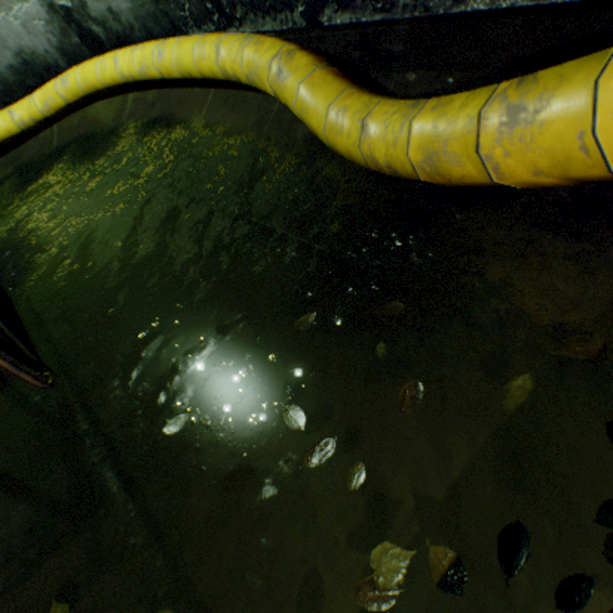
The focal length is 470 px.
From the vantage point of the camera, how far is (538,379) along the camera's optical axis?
1.93 meters

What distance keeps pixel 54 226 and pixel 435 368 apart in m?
5.09

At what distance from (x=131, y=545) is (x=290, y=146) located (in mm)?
2902

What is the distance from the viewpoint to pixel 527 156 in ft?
5.44

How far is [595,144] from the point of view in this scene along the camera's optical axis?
4.67 feet

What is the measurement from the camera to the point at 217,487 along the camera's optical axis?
234 cm

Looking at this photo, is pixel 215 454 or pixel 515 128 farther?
pixel 215 454

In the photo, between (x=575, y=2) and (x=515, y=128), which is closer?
(x=515, y=128)

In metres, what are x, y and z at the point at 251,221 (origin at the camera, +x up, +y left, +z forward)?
(0.63, 0.40, 3.52)

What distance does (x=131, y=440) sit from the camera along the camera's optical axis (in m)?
2.82

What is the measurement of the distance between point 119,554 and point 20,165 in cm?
685

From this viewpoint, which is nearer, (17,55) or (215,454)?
(215,454)

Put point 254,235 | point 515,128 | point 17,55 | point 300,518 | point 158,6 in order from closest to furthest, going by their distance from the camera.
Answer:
point 515,128
point 300,518
point 254,235
point 158,6
point 17,55

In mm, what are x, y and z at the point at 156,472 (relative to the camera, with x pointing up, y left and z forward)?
(-882, 791, 2576)

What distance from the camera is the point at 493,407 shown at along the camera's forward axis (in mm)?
1941

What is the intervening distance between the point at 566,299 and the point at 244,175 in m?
2.76

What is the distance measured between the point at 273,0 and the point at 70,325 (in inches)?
123

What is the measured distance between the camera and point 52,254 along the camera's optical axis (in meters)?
5.12

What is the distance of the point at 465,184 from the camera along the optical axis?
212cm

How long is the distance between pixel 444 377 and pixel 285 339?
3.20ft

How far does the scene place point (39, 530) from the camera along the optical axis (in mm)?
2484

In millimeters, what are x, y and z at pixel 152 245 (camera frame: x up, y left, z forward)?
(538, 1347, 4222)

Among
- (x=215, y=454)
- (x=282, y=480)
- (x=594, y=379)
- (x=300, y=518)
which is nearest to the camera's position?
(x=594, y=379)
